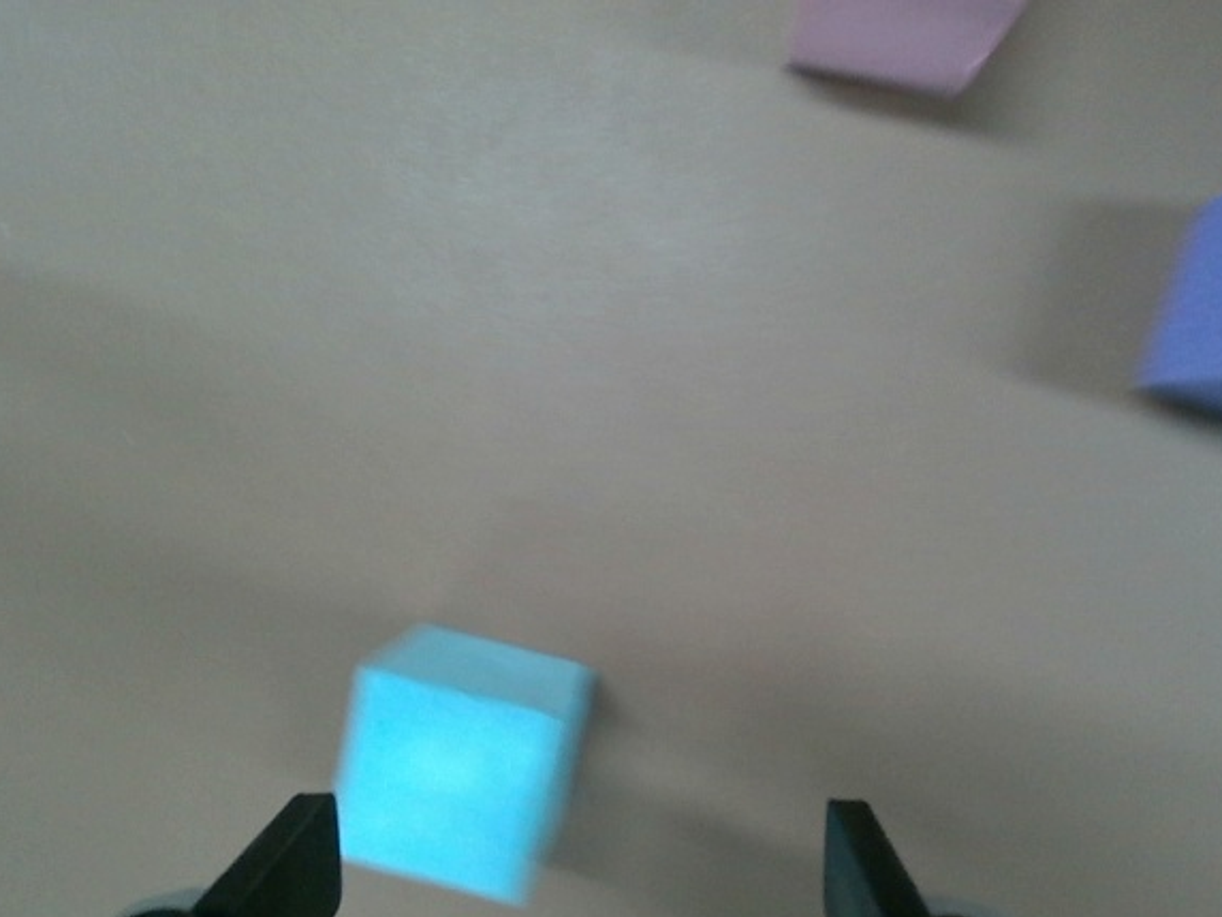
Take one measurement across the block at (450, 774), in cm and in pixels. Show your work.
Actual size ~ 7.9 cm
Endpoints: (424, 879), (485, 639)
Apparent size = sqrt((485 - 424)**2 + (879 - 639)**2) = 248 px
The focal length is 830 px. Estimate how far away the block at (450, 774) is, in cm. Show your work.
Depth = focal length * actual size / apparent size = 830 * 7.9 / 248 = 26.4 cm
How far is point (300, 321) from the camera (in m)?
0.30
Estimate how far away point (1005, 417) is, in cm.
27.4
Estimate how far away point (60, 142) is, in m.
0.30
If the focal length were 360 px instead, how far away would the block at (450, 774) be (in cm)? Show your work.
Depth = focal length * actual size / apparent size = 360 * 7.9 / 248 = 11.5 cm
